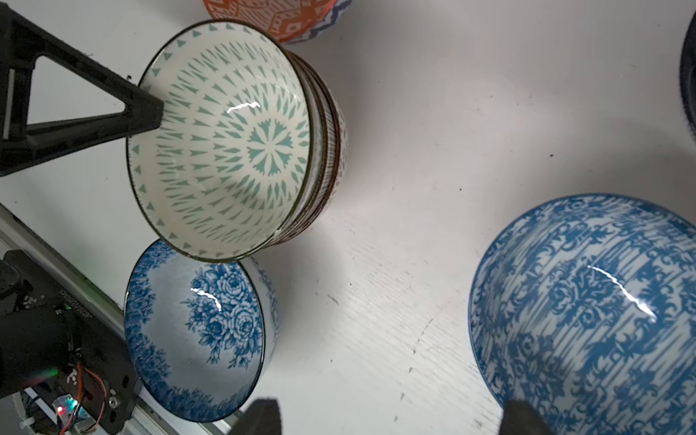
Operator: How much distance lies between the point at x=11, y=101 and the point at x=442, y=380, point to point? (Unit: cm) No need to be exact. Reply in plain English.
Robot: Straight-line distance, the point at x=11, y=101 to the point at x=442, y=380: 27 centimetres.
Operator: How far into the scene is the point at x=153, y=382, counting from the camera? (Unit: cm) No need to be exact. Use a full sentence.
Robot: The distance between the lens and the point at x=153, y=382 is 30 centimetres.
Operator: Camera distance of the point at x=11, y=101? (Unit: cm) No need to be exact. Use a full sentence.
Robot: In this image, the depth of the point at x=11, y=101 is roughly 18 centimetres.
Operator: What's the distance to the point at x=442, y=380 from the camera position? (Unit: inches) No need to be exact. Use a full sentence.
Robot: The point at x=442, y=380 has a depth from the camera of 11 inches.
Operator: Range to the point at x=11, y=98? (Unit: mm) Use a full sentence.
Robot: Relative to the camera, the point at x=11, y=98 sits at a depth of 183 millimetres.
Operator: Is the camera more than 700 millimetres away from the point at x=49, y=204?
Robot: No
